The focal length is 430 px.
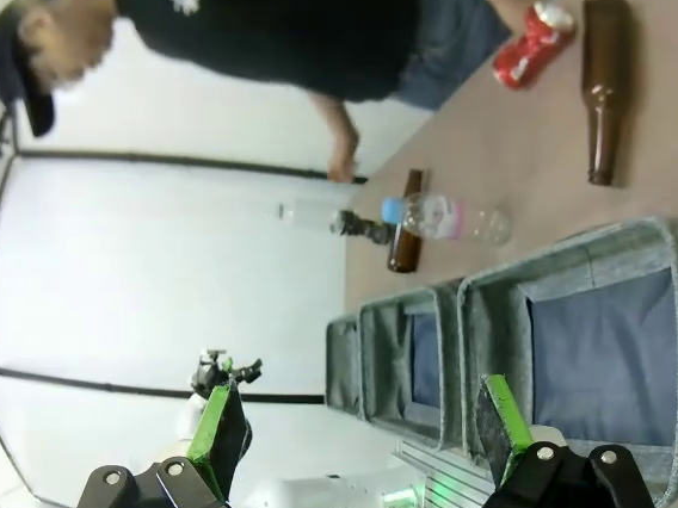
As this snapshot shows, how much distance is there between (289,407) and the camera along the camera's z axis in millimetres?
1515

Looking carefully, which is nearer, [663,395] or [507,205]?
[663,395]

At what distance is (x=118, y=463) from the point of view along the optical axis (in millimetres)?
1422

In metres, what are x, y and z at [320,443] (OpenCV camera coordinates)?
(-0.073, 0.722, 1.547)

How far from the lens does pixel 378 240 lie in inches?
37.95

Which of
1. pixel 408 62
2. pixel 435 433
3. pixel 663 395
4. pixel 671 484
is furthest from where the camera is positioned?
pixel 408 62

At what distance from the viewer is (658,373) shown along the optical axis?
11.54 inches

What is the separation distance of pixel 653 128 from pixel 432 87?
557 millimetres

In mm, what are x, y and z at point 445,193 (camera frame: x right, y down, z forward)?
(183, -104, 725)

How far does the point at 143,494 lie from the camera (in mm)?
83

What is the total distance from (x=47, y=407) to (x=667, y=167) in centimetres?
183.3

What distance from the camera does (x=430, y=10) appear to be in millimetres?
681

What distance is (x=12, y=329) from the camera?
1.277 meters

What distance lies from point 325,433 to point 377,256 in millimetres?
863

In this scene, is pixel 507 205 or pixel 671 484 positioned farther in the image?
pixel 507 205

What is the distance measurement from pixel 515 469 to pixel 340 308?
5.188ft

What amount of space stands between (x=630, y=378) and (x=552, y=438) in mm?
319

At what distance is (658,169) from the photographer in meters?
0.316

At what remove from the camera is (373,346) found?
78.0 centimetres

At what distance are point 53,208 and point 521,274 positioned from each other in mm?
1681

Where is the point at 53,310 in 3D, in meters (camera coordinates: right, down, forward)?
(-1.057, 0.201, 1.347)

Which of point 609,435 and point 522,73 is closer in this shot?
point 609,435

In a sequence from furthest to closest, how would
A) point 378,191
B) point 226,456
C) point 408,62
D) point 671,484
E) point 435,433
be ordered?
point 378,191, point 408,62, point 435,433, point 671,484, point 226,456
